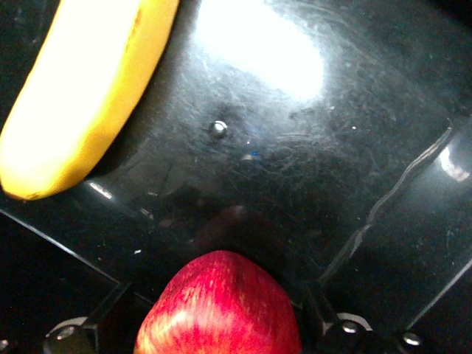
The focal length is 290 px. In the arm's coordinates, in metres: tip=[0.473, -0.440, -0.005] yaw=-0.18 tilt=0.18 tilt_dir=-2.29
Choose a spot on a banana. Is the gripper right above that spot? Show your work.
Banana: at (102, 49)
Spot straight below the gripper: (221, 284)
Offset right in the picture ≈ -0.038 m
Offset up in the picture ≈ 0.123 m
Picture right, in the arm's axes = (cos(yaw), sin(yaw)) = (cos(-0.18), sin(-0.18)) = (0.984, -0.179)
Picture up, in the arm's axes = (-sin(yaw), cos(yaw)) = (0.179, 0.984)
Move = offset right * picture right + offset up * picture up = -0.038 * (0.984, -0.179) + 0.123 * (0.179, 0.984) = (-0.015, 0.128) m
Goal = tip + move = (0.473, -0.440) + (-0.015, 0.128) = (0.458, -0.312) m
Distance to move = sqrt((-0.015)^2 + 0.128^2) = 0.129 m
Lined up (within 0.02 m)? 0.129 >= 0.02, so no
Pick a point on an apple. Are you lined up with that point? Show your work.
Apple: at (222, 306)
Spot straight below the gripper: (221, 284)
Offset right in the picture ≈ 0.009 m
Offset up in the picture ≈ 0.025 m (measured in the arm's xy plane; from this camera angle, the point appears below the landing spot)
Picture right, in the arm's axes = (cos(yaw), sin(yaw)) = (cos(-0.18), sin(-0.18)) = (0.984, -0.179)
Picture up, in the arm's axes = (-sin(yaw), cos(yaw)) = (0.179, 0.984)
Move = offset right * picture right + offset up * picture up = 0.009 * (0.984, -0.179) + 0.025 * (0.179, 0.984) = (0.013, 0.023) m
Goal = tip + move = (0.473, -0.440) + (0.013, 0.023) = (0.486, -0.417) m
Distance to move = sqrt(0.013^2 + 0.023^2) = 0.026 m
Lined up (within 0.02 m)? 0.026 >= 0.02, so no
